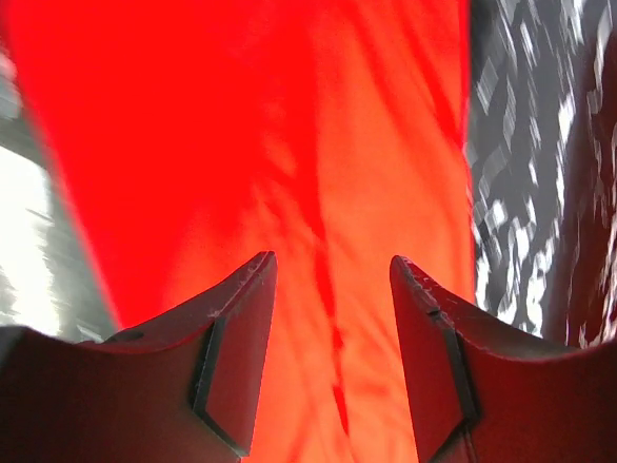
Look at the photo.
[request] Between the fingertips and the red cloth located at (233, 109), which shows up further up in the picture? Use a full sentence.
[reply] The red cloth located at (233, 109) is further up in the picture.
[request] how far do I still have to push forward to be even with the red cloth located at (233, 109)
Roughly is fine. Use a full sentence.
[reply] Looking down the gripper's axis, the fingertips are behind the red cloth located at (233, 109) by 9 cm.
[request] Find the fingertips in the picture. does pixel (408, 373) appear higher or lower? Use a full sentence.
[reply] Pixel (408, 373) is lower in the picture.
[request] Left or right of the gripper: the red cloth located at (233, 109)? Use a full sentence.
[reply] For alignment with the red cloth located at (233, 109), the direction of travel is left.
